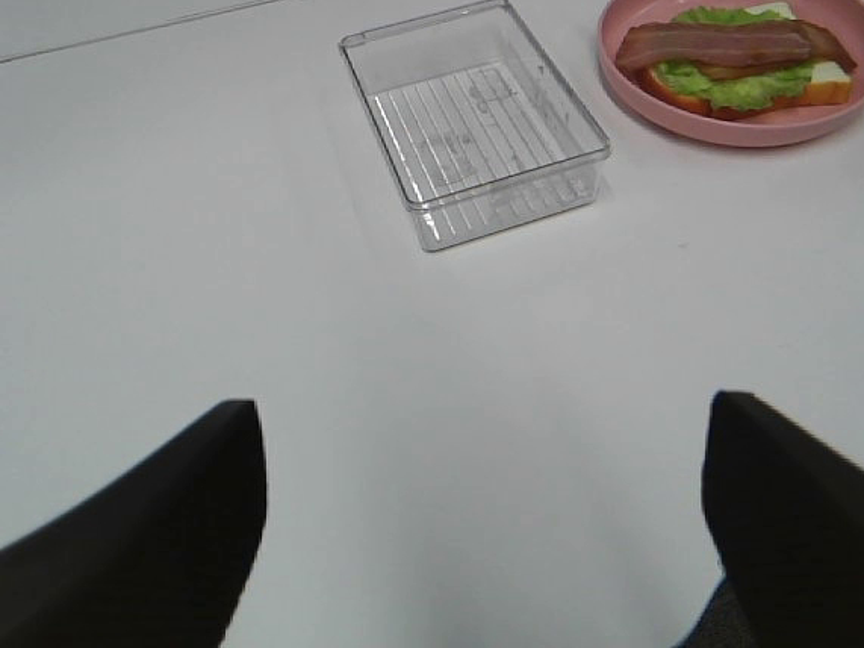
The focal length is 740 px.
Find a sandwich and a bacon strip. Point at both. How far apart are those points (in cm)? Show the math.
Sandwich: pixel (724, 64), depth ~ 53.1 cm
Bacon strip: pixel (778, 41), depth ~ 53.7 cm
Gap in the image plane ~ 4.4 cm
Depth gap = 53.7 - 53.1 = 0.6 cm
Total distance = sqrt(gap in the image plane**2 + depth gap**2) = sqrt(4.4**2 + 0.6**2) = 4.4 cm
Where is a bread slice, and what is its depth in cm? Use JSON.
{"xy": [828, 88], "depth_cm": 52.5}
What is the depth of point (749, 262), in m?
0.456
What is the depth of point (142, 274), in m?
0.474
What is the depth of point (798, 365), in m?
0.408
